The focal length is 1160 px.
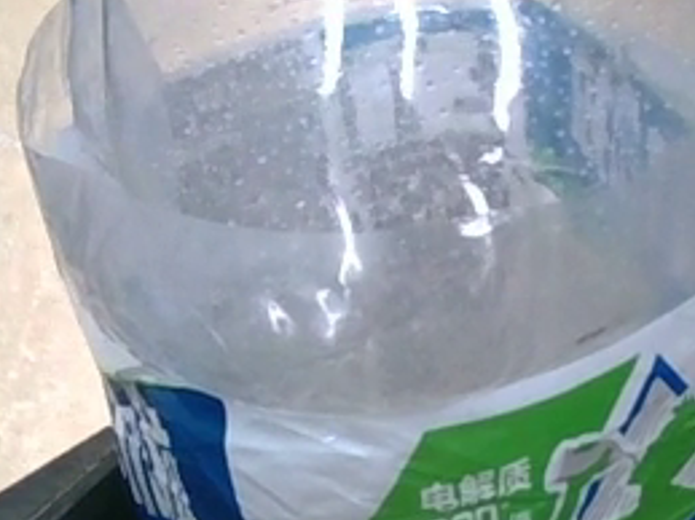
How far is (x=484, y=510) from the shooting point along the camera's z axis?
0.278ft

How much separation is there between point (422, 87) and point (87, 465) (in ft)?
0.22

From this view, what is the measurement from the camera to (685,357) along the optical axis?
86 mm

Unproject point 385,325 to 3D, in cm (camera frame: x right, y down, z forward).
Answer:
(0.3, 0.4, 7.8)

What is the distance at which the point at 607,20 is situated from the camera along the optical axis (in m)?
0.08

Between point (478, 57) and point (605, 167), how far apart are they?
0.01m

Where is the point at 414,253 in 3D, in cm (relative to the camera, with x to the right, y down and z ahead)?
(0.5, 0.0, 7.7)

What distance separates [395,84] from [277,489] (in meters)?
0.03

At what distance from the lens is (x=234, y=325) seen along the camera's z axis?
0.262 feet

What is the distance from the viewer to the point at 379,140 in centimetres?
7.8

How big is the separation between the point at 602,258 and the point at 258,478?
29mm

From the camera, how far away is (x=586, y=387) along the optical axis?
0.08 metres

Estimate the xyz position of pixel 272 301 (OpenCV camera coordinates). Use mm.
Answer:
(-5, 3, 79)

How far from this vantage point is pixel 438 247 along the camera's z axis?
7.7 cm

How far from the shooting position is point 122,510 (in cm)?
12.7

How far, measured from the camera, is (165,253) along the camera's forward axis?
81 millimetres

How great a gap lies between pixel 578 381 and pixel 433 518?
15mm

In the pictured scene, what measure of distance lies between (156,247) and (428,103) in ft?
0.07
